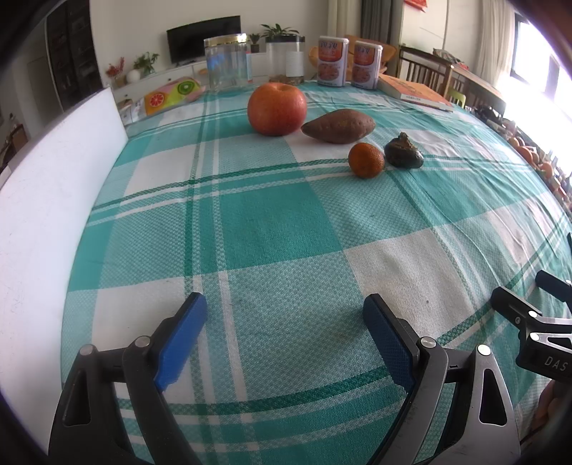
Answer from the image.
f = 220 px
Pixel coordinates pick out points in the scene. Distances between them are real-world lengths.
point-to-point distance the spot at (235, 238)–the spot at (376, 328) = 10.2 cm.
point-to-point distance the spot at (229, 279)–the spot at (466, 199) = 24.1 cm.
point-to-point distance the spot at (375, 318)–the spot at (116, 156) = 33.9 cm.
